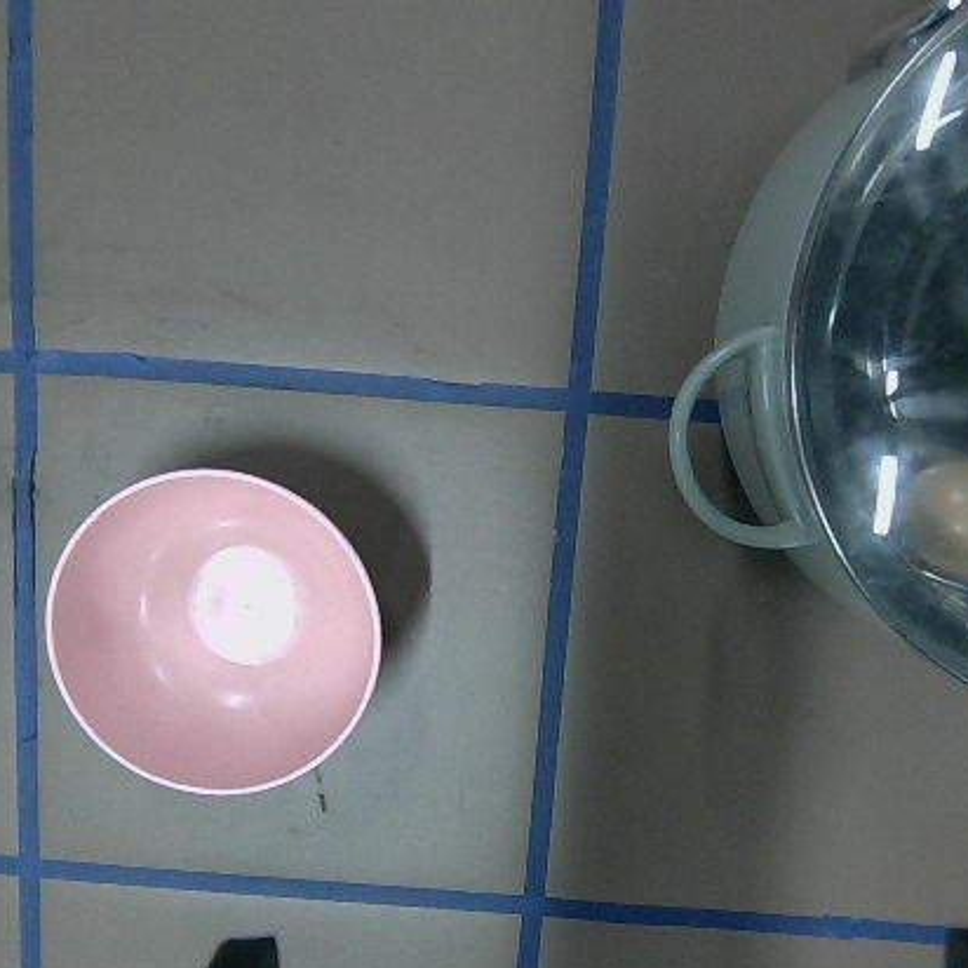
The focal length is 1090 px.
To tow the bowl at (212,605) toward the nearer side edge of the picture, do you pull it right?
no
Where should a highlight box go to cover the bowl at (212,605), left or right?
left
